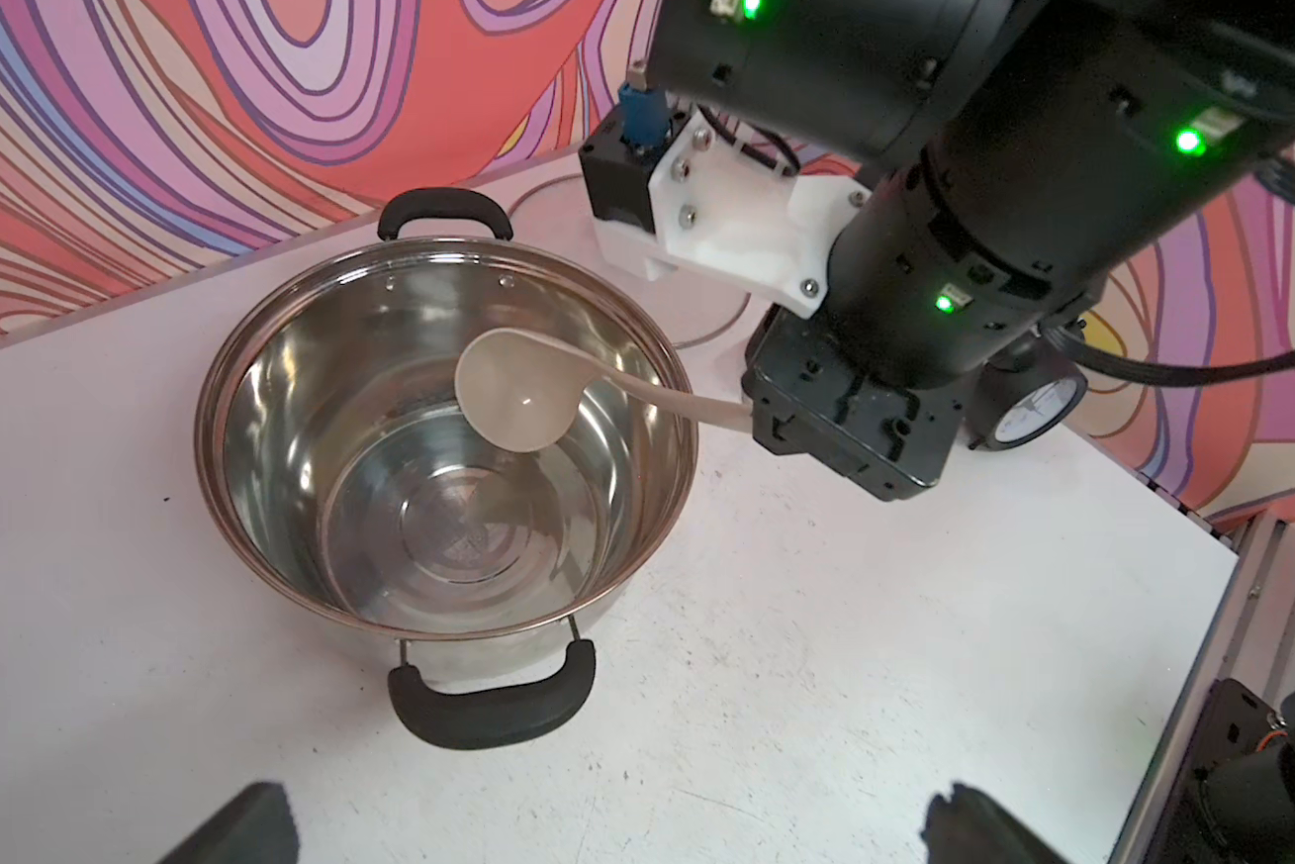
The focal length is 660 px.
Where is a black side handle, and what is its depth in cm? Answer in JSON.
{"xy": [494, 718], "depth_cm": 26.1}
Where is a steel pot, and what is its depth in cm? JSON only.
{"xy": [454, 548], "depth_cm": 43.5}
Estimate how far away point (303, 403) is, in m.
0.387
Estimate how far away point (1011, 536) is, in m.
0.519
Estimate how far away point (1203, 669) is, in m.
0.475
